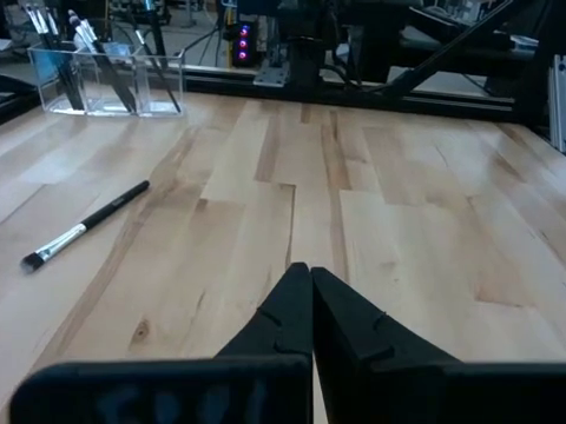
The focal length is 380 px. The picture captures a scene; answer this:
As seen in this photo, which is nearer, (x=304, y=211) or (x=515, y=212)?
(x=304, y=211)

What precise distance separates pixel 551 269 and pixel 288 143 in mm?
295

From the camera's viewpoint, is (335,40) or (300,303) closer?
(300,303)

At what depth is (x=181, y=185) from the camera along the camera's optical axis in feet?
1.19

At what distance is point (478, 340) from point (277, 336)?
215 mm

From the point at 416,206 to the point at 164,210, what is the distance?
23.3 centimetres

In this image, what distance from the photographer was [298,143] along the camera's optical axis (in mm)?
471

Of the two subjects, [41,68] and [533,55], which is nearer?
[41,68]

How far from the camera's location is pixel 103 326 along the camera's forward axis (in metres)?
0.22

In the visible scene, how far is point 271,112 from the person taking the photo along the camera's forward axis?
22.08 inches

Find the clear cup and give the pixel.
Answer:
(110,80)

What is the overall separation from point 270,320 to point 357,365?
0.057ft

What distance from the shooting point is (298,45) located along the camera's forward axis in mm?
585

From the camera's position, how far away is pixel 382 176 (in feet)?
1.36

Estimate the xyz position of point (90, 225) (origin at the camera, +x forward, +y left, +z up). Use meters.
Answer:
(0.293, 0.150, -0.011)

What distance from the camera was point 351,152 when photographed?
18.08 inches

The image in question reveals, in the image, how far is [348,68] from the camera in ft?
2.11

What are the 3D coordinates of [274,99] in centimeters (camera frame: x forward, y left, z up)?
(61.0, 1.5, 17.9)
